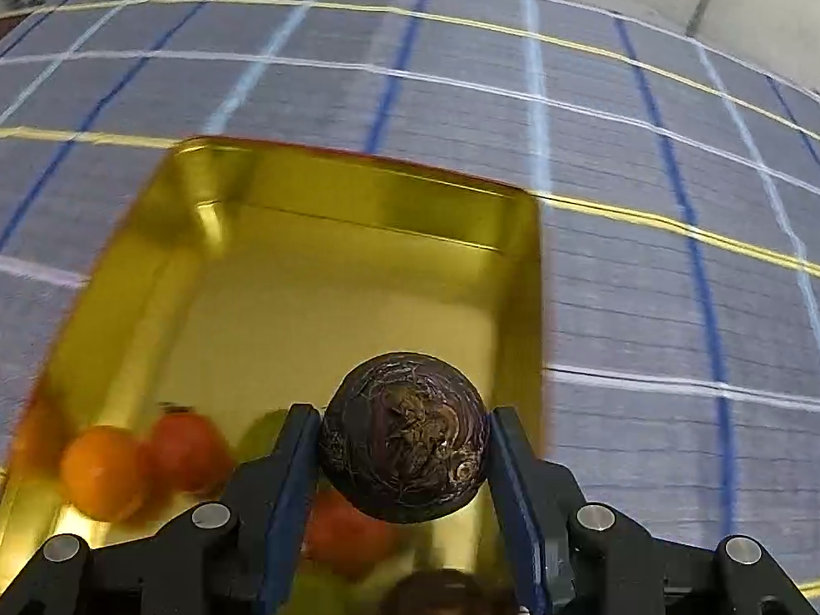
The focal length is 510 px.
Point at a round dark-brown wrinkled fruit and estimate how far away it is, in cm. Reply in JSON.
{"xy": [405, 419], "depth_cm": 10.1}
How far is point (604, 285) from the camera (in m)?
0.255
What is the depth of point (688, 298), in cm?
25.5
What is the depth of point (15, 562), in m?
0.125
